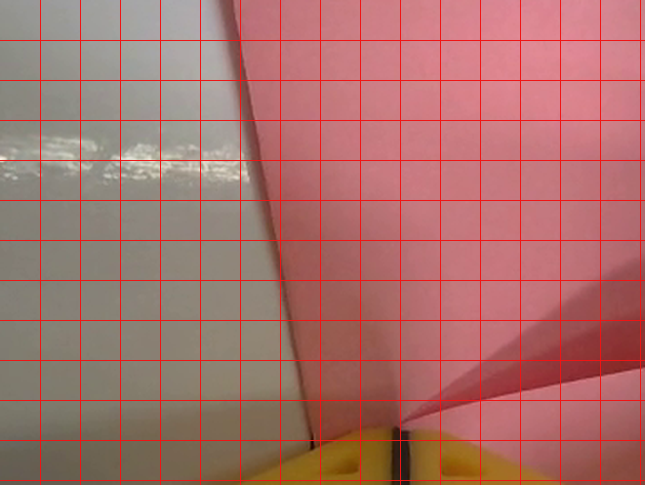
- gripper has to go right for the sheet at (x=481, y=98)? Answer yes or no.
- yes
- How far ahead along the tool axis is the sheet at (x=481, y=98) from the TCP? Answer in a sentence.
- Depth-wise, along the approach, the sheet at (x=481, y=98) lies in front of the fingers by 0.026 meters.
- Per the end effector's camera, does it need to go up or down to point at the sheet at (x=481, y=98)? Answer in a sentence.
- For pointing at the sheet at (x=481, y=98), the required shift in the wrist image is up.
